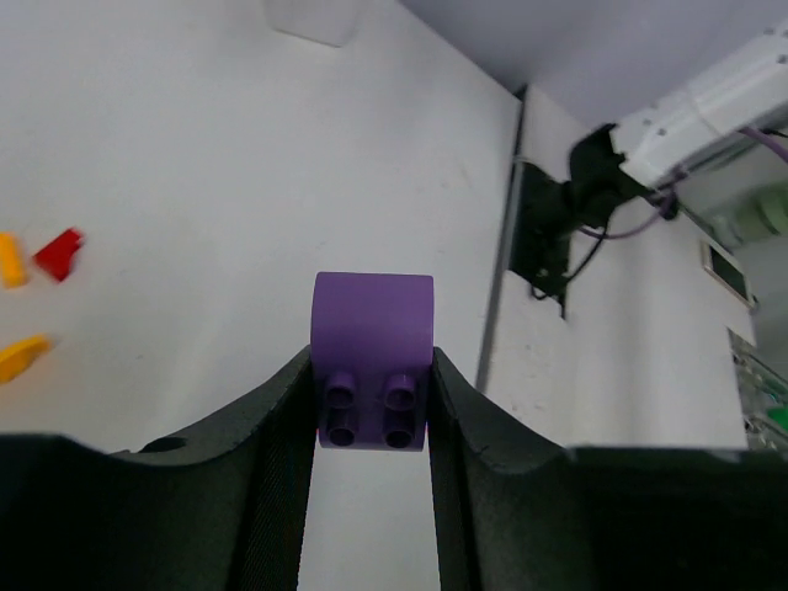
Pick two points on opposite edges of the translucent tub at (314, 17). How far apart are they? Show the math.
Real size: about 9.8 cm
Edges: (269, 24), (358, 24)
Size in the image = 358 - 269 = 89 px
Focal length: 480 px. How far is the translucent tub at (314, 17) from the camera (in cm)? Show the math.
Depth = focal length * real size / size in the image = 480 * 9.8 / 89 = 52.9 cm
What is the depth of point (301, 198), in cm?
45.3
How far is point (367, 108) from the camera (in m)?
0.55
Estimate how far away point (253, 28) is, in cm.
50.3
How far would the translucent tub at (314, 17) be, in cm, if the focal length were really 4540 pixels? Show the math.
Depth = focal length * real size / size in the image = 4540 * 9.8 / 89 = 499.9 cm
